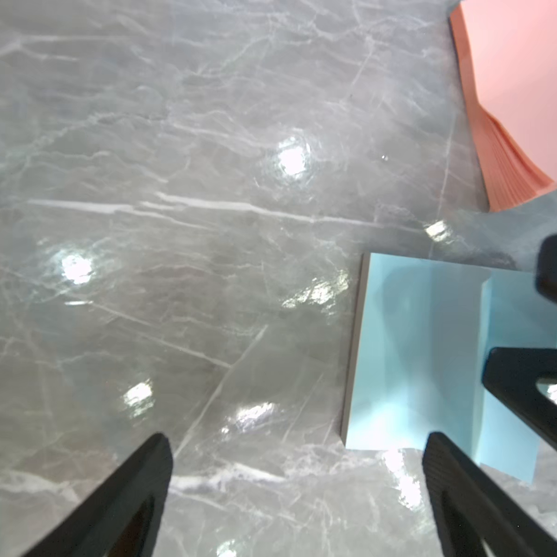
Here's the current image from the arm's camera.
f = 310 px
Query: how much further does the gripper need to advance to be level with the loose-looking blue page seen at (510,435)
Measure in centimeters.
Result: The approach-axis offset between the TCP and the loose-looking blue page seen at (510,435) is 2.1 cm.
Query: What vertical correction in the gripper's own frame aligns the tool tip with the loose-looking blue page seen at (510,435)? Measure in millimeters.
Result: The gripper's vertical error to the loose-looking blue page seen at (510,435), expressed in its own frame, is 22 mm down.
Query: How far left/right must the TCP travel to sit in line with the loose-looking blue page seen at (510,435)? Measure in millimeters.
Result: Compared with the fingertips, the loose-looking blue page seen at (510,435) sits off to the side by 84 mm to the right.
